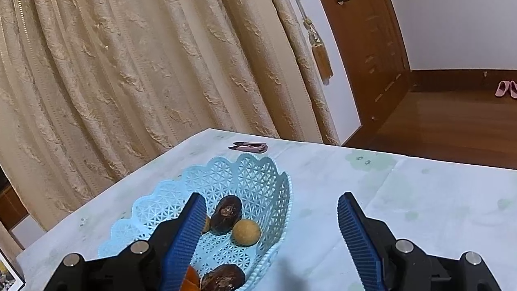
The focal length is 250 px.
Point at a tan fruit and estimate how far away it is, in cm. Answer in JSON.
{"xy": [246, 232], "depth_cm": 21.3}
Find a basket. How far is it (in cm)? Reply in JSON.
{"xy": [255, 181], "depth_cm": 26.1}
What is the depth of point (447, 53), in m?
1.686
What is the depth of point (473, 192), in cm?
15.8
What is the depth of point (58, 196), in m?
0.558
